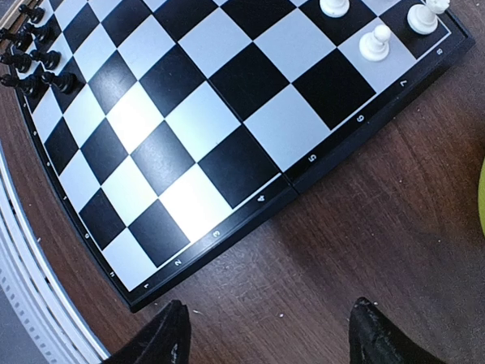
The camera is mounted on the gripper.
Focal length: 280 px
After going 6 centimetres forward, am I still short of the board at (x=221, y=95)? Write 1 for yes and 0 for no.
1
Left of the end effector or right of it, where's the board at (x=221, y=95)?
Left.
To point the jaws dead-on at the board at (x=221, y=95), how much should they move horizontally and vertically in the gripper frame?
Left: 2.4 centimetres and up: 6.5 centimetres.
